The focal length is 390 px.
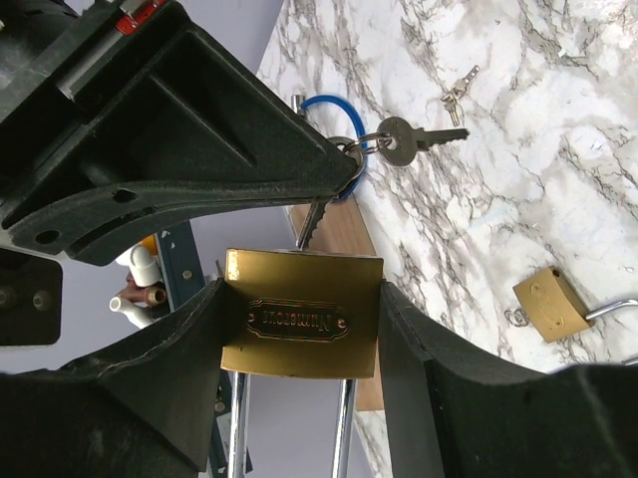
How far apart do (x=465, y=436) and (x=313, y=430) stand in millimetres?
791

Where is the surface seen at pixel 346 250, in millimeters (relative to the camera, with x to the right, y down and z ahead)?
(44, 12, 701)

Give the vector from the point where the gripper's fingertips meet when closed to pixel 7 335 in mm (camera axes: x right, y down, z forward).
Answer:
(-123, 19, 10)

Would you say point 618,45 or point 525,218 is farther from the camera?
point 525,218

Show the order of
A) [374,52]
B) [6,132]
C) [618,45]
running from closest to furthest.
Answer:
[6,132], [618,45], [374,52]

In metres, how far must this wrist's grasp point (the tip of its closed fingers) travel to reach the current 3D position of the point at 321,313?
0.014

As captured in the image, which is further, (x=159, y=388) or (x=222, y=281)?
(x=222, y=281)

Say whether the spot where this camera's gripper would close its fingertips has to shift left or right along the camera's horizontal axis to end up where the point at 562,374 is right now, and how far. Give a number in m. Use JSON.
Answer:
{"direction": "right", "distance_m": 0.031}

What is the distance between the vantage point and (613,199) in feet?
1.121

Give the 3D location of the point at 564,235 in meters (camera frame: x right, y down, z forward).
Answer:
(0.240, -0.008, 0.383)

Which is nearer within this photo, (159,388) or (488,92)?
(159,388)

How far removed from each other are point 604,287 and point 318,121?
1.763 feet

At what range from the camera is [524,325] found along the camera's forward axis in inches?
17.06

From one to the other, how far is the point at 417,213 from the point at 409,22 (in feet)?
0.832

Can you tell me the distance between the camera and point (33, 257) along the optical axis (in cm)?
17.5

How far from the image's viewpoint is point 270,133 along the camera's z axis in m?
0.140

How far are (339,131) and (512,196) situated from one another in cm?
34.7

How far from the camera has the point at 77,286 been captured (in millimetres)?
695

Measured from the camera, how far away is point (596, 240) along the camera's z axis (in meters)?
0.359

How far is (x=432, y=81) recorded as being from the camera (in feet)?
1.621

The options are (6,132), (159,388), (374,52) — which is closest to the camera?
(159,388)

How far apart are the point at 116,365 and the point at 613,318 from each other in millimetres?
422

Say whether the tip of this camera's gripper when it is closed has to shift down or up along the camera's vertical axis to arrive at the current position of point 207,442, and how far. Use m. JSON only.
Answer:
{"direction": "down", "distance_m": 0.039}

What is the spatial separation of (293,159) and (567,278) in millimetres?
363

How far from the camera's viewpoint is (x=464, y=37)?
0.445 meters

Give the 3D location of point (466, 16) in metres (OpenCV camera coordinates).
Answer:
(0.164, -0.258, 0.438)

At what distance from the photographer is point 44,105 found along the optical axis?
13.2cm
